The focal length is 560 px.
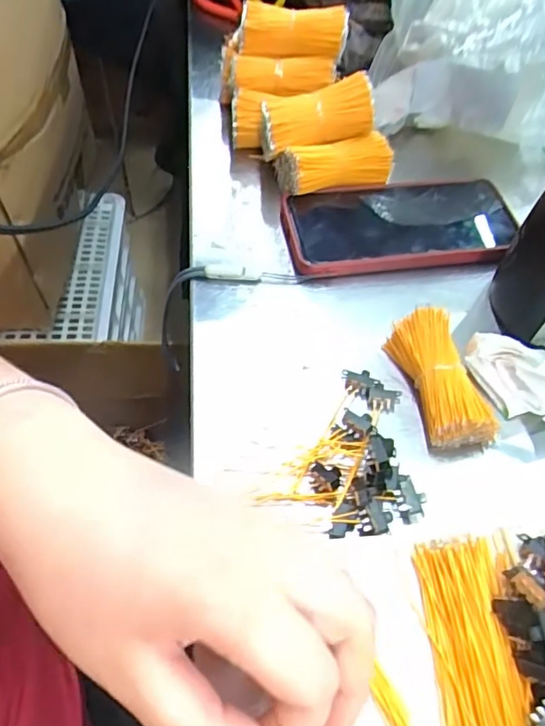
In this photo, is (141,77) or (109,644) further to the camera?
(141,77)

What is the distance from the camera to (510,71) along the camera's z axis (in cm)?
42.0

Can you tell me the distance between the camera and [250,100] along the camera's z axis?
430 mm

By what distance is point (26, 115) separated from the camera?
26.52 inches

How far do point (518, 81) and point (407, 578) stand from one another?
0.39 metres

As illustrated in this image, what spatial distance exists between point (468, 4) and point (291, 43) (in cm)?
13.3

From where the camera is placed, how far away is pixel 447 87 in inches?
17.35

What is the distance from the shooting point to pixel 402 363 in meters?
0.33

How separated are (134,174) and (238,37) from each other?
48.75 inches

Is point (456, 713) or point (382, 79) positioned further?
point (382, 79)

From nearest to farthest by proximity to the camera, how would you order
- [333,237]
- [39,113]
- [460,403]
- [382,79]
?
[460,403]
[333,237]
[382,79]
[39,113]

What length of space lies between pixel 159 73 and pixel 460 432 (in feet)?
2.77

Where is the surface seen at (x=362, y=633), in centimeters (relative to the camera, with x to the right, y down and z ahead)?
(3.2, 9.6, 19.8)

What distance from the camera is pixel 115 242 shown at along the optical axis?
1.03m

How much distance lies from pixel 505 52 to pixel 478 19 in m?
0.03

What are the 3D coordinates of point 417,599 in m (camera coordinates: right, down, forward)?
(0.065, 0.105, 0.249)

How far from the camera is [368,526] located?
274mm

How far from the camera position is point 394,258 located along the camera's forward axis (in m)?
0.38

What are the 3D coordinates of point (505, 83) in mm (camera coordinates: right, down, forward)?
(181, -217, 435)

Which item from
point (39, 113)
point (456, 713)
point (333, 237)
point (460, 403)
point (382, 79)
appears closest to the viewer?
point (456, 713)

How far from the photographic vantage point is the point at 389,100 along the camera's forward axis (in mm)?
460

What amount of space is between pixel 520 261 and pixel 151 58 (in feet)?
2.43

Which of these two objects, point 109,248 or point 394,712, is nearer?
point 394,712
